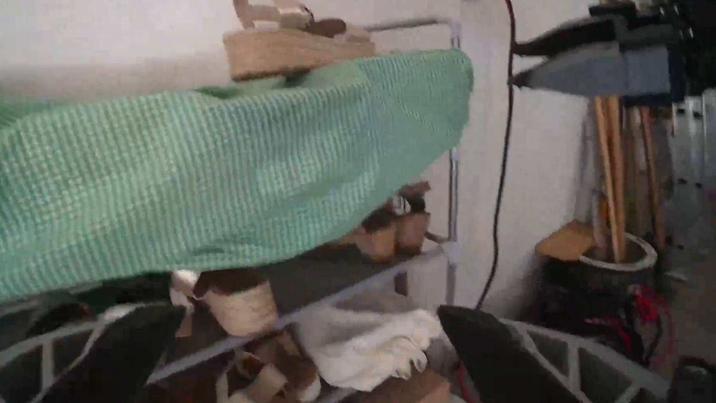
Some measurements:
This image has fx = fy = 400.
Question: If the camera turned toward the sandal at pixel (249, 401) and badly overshot, from which edge of the view would the sandal leave, right or left?
Answer: Right.

Question: If the photo were rotated a quarter turn clockwise, would the sandal end up nearer the bottom or top?
Answer: Top.

